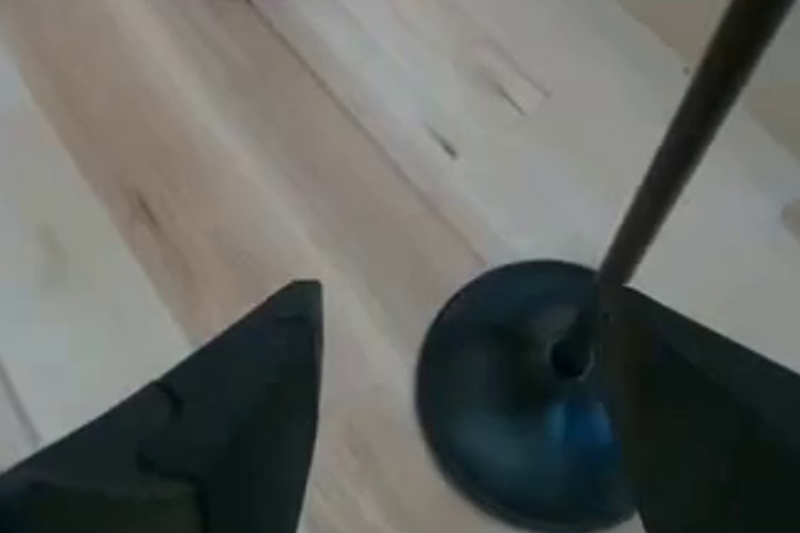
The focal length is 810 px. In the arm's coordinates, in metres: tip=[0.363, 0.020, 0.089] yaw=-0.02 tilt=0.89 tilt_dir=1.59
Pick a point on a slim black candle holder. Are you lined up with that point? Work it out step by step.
Slim black candle holder: pixel (546, 396)
Going straight down, the gripper lands at: (453, 463)
Error right in the image ≈ 0.023 m
Error up in the image ≈ 0.014 m
Image right, in the arm's axes = (cos(yaw), sin(yaw)) = (cos(-0.02), sin(-0.02)) = (1.000, -0.020)
Image up, in the arm's axes = (-sin(yaw), cos(yaw)) = (0.020, 1.000)
Move = error right × image right + error up × image up = 0.023 × (1.000, -0.020) + 0.014 × (0.020, 1.000) = (0.023, 0.014) m
New position = tip + move = (0.363, 0.020) + (0.023, 0.014) = (0.386, 0.034) m
Length of the move = √(0.023² + 0.014²) = 0.027 m
Lined up (within 0.02 m)? 0.027 ≥ 0.02, so no
